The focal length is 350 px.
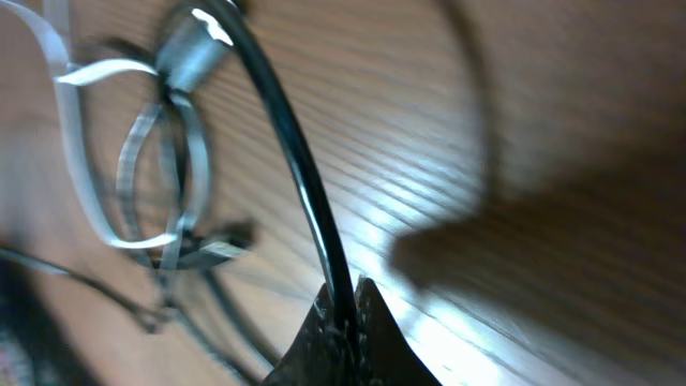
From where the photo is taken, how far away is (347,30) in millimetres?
101

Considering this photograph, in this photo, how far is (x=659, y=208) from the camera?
0.230 feet

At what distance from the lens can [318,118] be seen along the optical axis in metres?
0.113

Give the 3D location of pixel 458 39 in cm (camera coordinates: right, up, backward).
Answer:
(2.9, 3.8, -8.5)

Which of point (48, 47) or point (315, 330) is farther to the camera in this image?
point (48, 47)

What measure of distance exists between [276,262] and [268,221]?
0.017 metres

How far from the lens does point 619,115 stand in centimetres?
7.1

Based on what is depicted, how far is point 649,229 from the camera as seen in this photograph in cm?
7.2

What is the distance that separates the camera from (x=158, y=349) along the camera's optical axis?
21.1cm

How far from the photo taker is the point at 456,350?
101mm

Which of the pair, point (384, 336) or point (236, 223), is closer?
point (384, 336)

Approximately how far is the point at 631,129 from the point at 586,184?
0.014 meters

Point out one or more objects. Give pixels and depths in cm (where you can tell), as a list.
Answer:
- black cable [289,150]
- silver-tipped plug [192,53]: 13.7 cm

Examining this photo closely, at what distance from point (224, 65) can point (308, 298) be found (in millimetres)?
94

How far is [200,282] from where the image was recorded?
17.0 cm

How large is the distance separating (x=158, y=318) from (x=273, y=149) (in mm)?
145

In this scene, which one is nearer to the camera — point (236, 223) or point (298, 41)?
point (298, 41)

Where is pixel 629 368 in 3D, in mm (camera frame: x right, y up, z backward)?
(66, -40, -78)
